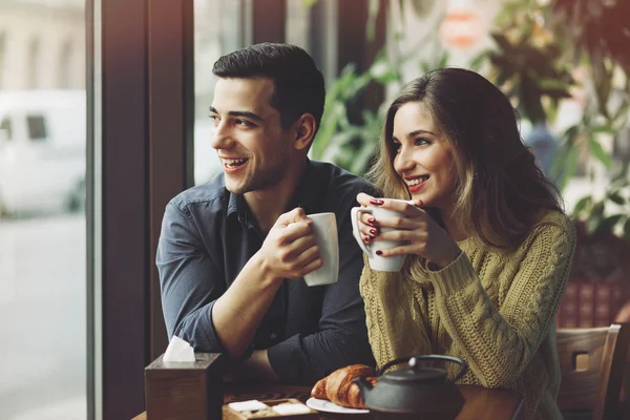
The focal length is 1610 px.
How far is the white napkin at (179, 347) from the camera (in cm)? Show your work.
Endpoints: (162, 357), (195, 357)
Actual size ≈ 4.1 cm
Size in pixels = 195 - 162 = 33 px
Distance = focal length · actual size / size in pixels = 1610 · 4.1 / 33 = 200.0 cm
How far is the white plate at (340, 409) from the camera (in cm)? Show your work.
Endpoints: (306, 400), (368, 413)
Actual size ≈ 8.1 cm
Size in pixels = √((368 - 306)² + (413 - 400)²) = 63 px
Distance = focal length · actual size / size in pixels = 1610 · 8.1 / 63 = 207.0 cm
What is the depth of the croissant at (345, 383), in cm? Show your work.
Endpoints: (315, 383), (375, 383)
Actual size ≈ 7.8 cm
Size in pixels = 375 - 315 = 60 px
Distance = focal length · actual size / size in pixels = 1610 · 7.8 / 60 = 209.3 cm
